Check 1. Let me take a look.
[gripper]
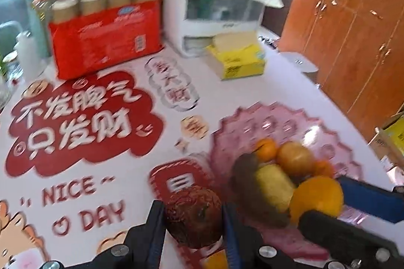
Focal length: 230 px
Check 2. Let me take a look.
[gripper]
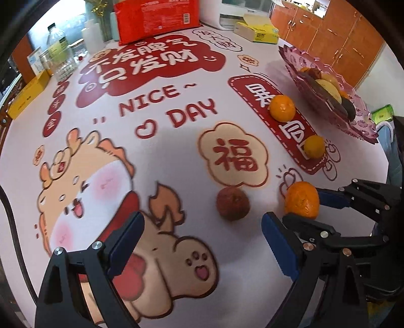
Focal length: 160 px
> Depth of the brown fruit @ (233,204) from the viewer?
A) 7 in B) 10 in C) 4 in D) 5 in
D
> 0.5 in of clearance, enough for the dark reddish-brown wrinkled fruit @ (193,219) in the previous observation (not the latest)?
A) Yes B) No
B
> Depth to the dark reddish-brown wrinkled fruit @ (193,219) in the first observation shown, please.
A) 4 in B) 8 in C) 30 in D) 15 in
A
